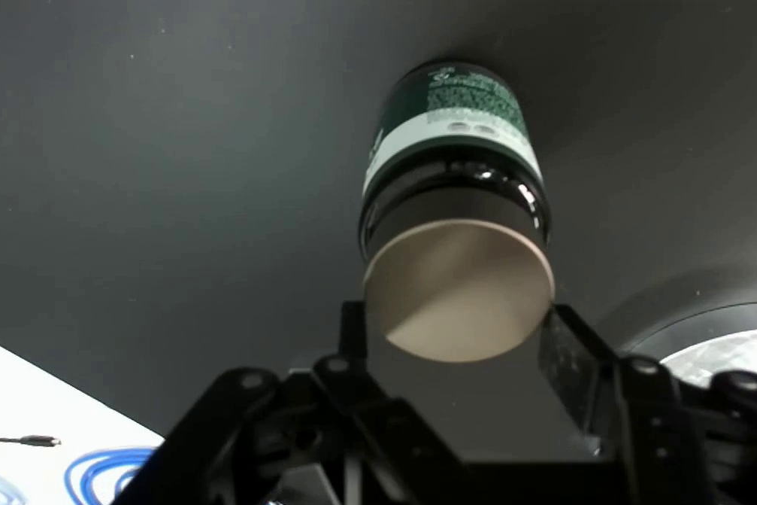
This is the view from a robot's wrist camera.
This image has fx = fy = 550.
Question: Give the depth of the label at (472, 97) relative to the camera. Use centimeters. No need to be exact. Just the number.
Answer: 20

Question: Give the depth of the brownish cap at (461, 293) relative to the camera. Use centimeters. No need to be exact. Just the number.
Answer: 16

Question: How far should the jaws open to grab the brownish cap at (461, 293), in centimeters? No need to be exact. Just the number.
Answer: 5

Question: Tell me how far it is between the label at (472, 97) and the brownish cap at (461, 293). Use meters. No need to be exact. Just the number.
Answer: 0.08

